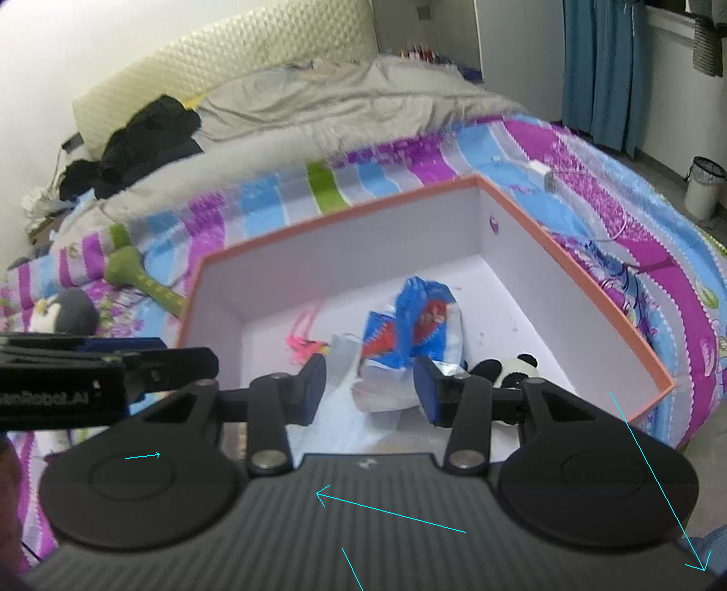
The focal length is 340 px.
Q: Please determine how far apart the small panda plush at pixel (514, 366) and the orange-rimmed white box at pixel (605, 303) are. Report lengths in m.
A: 0.088
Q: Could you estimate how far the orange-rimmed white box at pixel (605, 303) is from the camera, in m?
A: 0.200
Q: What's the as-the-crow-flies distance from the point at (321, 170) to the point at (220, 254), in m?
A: 0.344
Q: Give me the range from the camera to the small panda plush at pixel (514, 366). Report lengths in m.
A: 0.246
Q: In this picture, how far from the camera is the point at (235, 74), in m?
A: 1.484
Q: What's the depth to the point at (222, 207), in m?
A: 0.609
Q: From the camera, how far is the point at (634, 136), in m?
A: 1.431
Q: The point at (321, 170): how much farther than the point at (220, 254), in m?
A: 0.278
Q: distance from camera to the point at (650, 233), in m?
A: 0.367
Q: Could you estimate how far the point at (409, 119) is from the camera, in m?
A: 0.710
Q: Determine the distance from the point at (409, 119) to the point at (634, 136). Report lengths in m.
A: 1.766
